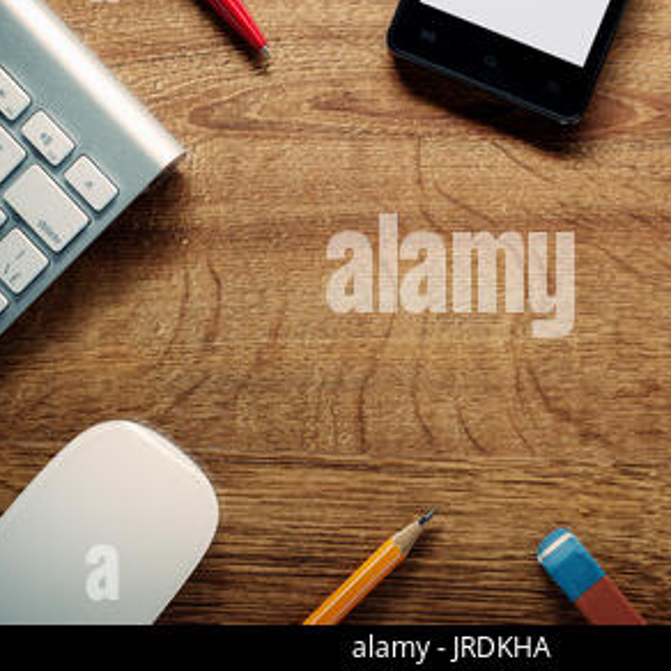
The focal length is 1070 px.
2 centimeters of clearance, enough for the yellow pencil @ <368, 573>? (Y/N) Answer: Y.
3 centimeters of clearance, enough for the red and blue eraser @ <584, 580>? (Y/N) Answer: Y.
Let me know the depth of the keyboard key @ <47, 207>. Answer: 34.2 centimeters.
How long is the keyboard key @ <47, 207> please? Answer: Roughly 2.5 centimeters at its longest.
